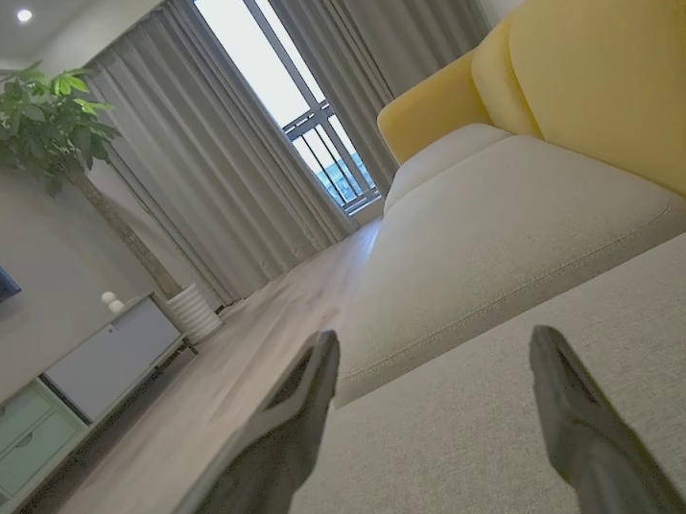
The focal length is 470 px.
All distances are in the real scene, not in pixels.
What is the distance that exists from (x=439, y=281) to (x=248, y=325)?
8.298ft

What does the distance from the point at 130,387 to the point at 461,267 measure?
2.406 m

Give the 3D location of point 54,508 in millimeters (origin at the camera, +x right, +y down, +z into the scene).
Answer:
(-1231, 1081, 2124)

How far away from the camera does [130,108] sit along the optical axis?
3.903 meters

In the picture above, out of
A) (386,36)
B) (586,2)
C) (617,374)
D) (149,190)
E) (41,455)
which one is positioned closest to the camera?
(617,374)

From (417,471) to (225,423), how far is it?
1608mm

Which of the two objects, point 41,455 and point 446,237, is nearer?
point 446,237

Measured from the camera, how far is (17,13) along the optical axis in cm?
336.3

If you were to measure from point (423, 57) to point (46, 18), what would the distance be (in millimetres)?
2506

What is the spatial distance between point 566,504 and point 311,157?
383.1 cm

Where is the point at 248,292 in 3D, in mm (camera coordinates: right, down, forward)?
(-768, 311, 4150)

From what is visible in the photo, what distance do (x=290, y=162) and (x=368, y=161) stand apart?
599 mm

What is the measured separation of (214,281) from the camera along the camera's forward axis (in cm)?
416.1

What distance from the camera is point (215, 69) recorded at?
12.213 feet

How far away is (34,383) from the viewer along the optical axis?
2.245m

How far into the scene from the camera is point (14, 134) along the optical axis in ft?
10.092

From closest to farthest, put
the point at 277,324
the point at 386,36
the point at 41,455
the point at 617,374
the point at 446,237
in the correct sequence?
the point at 617,374 → the point at 446,237 → the point at 41,455 → the point at 277,324 → the point at 386,36

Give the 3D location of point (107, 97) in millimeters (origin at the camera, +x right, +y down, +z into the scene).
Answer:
(-1691, -1155, 3910)

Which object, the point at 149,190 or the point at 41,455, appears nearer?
the point at 41,455

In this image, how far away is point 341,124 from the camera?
3.668 meters

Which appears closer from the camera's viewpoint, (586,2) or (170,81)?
(586,2)

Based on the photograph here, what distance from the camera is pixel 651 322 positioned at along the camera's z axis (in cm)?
30.2

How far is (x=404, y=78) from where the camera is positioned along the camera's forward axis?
3.468 metres
